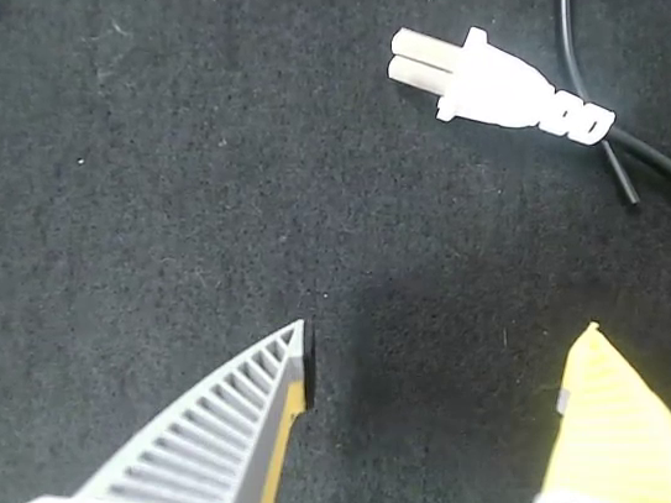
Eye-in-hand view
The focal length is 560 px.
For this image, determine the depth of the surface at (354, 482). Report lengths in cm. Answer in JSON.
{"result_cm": 14.4}

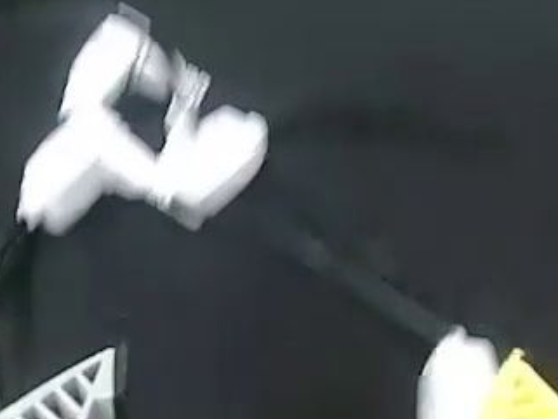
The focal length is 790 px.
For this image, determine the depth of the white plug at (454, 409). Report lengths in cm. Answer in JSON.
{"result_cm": 28.7}

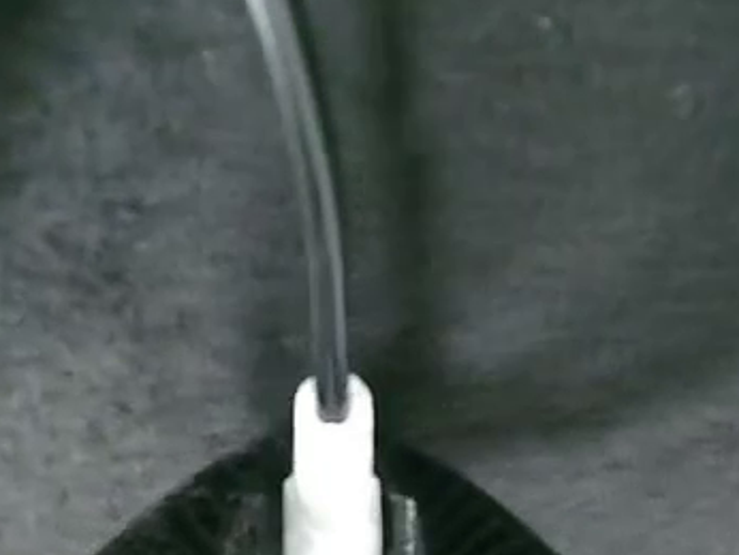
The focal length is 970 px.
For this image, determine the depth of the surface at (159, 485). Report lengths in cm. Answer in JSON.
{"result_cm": 12.6}

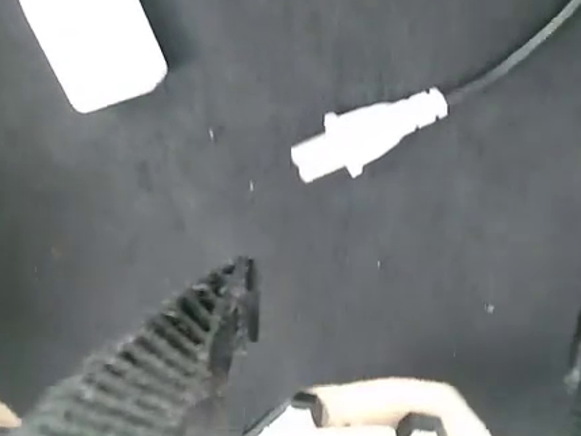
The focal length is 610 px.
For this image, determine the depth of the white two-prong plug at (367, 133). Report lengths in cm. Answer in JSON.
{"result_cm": 21.0}

